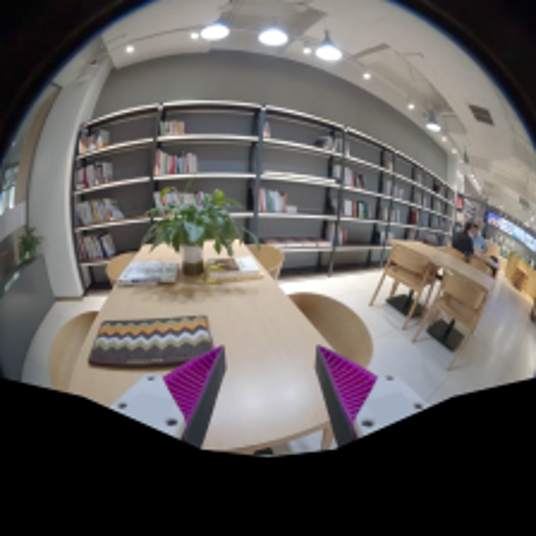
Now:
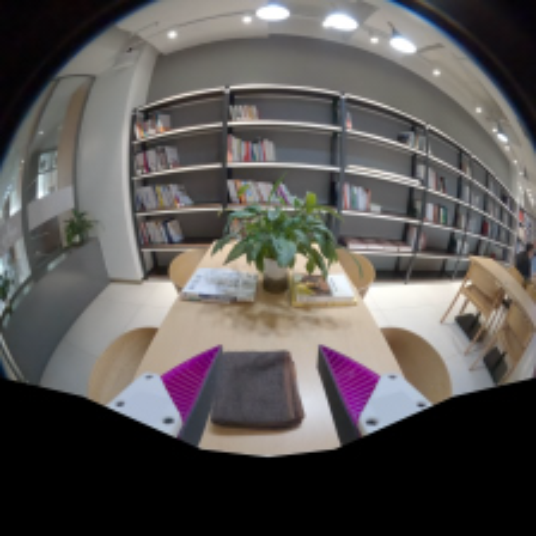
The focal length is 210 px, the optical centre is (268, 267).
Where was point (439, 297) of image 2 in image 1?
[366, 284]
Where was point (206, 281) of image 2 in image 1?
[137, 270]
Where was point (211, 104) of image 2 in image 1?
[145, 120]
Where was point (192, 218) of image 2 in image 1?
[123, 231]
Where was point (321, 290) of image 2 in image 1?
[230, 268]
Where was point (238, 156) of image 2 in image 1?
[164, 169]
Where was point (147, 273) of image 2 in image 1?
[86, 290]
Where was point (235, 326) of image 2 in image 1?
[161, 299]
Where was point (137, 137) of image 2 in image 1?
[80, 153]
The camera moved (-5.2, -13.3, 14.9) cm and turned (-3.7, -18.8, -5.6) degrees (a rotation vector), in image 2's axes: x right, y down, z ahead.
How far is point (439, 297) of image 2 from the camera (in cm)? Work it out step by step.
In image 1: (366, 284)
Lens distortion: too large to triangulate
Estimated depth: about 194.0 cm
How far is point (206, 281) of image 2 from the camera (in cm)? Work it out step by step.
In image 1: (137, 270)
Lens distortion: too large to triangulate
Estimated depth: about 75.6 cm
